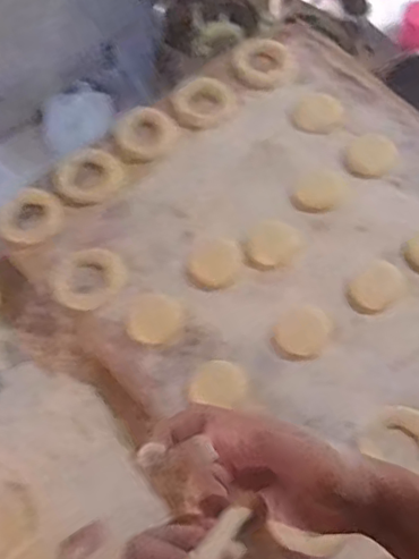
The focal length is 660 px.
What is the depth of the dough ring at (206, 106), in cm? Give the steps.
Edges: (170, 102), (235, 102)
Actual span ≈ 7.2 cm
Span in the image = 235 - 170 = 65 px
Depth = focal length * actual span / span in the image = 660 * 7.2 / 65 = 73.1 cm
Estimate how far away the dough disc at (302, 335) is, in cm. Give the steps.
Edges: (272, 330), (332, 330)
Actual span ≈ 5.5 cm
Span in the image = 332 - 272 = 60 px
Depth = focal length * actual span / span in the image = 660 * 5.5 / 60 = 60.5 cm
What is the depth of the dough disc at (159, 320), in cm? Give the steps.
Edges: (125, 320), (186, 320)
Actual span ≈ 5.6 cm
Span in the image = 186 - 125 = 61 px
Depth = focal length * actual span / span in the image = 660 * 5.6 / 61 = 60.6 cm
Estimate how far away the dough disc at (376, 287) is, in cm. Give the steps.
Edges: (352, 307), (398, 268)
Actual span ≈ 5.7 cm
Span in the image = sqrt((398 - 352)^2 + (307 - 268)^2) = 60 px
Depth = focal length * actual span / span in the image = 660 * 5.7 / 60 = 62.7 cm
